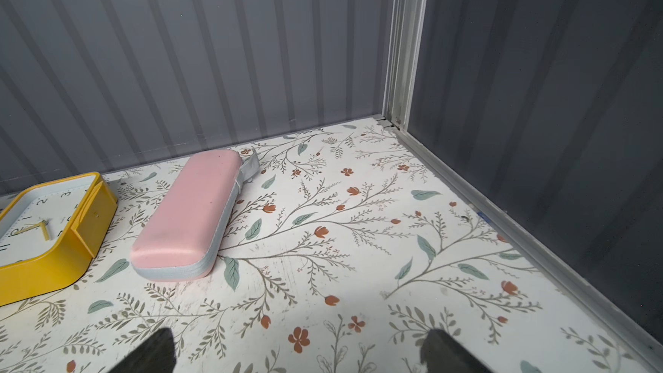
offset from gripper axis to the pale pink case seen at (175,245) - Left 5 inches, then down 2 inches.
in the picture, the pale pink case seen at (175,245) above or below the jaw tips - Above.
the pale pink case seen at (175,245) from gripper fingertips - 7 inches.
